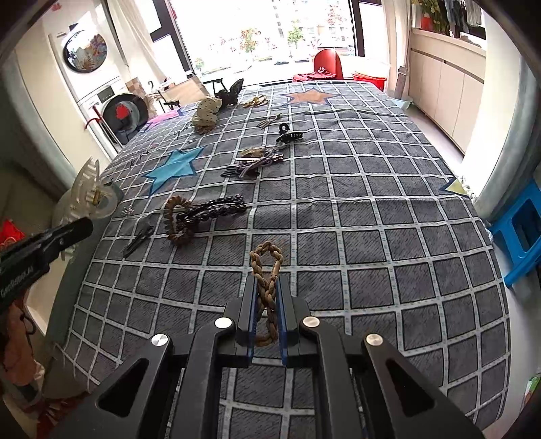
How far away does the black beaded clip @ 210,211 sit from the point where this was shot, in centimetres?
21.8 centimetres
Please tell me the depth of the surface at 175,64 as seen from the camera. Answer in centimetres.
150.2 centimetres
How far is it from the surface at 276,409 over to the black beaded clip @ 210,211, in centimetres?
19.7 centimetres
What is the distance between the surface at 208,99 and the surface at 175,64, measured point to point, in centimetres?
201.8 centimetres
What distance separates the surface at 373,244 from the surface at 122,214, in centimetres?
35.1 centimetres
